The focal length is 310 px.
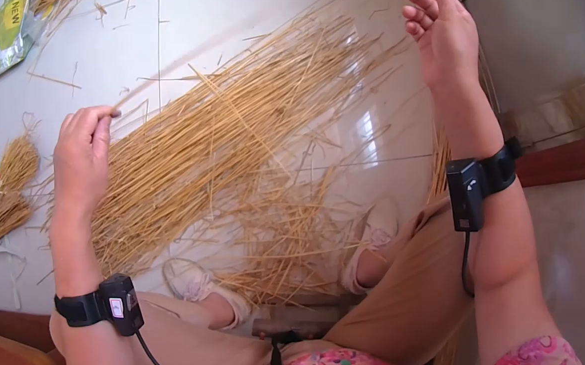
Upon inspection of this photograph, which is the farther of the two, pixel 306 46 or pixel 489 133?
pixel 306 46

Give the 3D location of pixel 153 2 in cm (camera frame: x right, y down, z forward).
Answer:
(-40.0, -55.7, 75.3)

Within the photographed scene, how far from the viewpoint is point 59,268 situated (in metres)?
0.247

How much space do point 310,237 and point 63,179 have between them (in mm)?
568

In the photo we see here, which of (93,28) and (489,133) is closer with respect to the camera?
(489,133)

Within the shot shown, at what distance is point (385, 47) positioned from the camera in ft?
2.587

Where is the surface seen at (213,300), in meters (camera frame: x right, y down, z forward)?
(-0.161, 0.258, 0.617)

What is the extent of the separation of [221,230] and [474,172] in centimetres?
58.6

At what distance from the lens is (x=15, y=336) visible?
1.901 feet

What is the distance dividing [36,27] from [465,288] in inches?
52.16

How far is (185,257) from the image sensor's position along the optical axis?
2.359 feet

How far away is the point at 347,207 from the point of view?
2.465ft

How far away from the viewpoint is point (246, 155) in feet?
2.358

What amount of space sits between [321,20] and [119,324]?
83.4 cm

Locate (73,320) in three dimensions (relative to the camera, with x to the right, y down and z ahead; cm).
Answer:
(-22.3, 15.6, 24.3)

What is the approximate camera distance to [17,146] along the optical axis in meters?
0.626

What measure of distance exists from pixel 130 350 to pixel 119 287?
10.6cm

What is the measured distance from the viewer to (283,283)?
0.711m

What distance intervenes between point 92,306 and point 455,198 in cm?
38.1

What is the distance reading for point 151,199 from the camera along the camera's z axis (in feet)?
2.240
